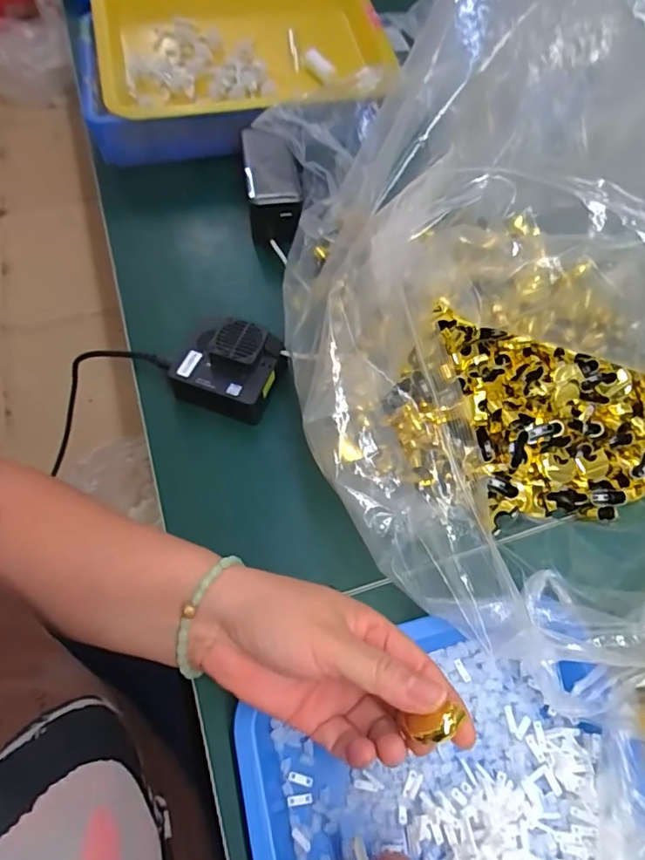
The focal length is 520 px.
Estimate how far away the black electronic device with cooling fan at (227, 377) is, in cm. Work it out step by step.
Edges: (169, 369), (262, 415)
Real size ≈ 8.7 cm
Apparent size = √((262 - 169)² + (415 - 369)²) = 104 px
Distance = focal length × real size / apparent size = 520 × 8.7 / 104 = 43.5 cm
